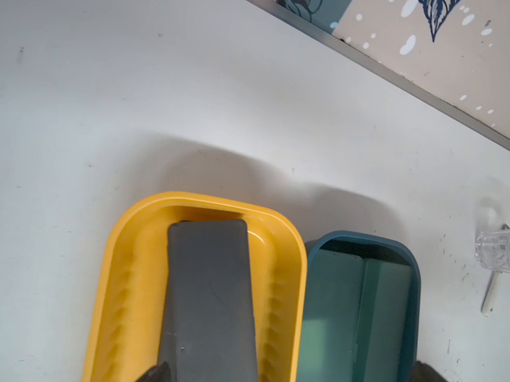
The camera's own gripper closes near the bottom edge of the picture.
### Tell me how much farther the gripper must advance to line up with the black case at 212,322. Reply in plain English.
Estimated 102 mm.

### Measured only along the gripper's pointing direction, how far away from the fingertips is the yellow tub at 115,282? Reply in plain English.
Roughly 101 mm.

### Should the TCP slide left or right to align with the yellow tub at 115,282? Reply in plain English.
Should be left.

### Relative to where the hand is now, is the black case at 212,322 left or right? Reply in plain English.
I'm going with left.

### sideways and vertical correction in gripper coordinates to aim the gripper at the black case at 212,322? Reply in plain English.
Move the gripper 66 mm to the left and 79 mm down.

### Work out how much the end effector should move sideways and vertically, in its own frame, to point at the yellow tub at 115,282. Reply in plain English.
In the gripper frame, pointing the fingers straight at the yellow tub at 115,282 calls for a shift of 136 mm to the left and 39 mm down.

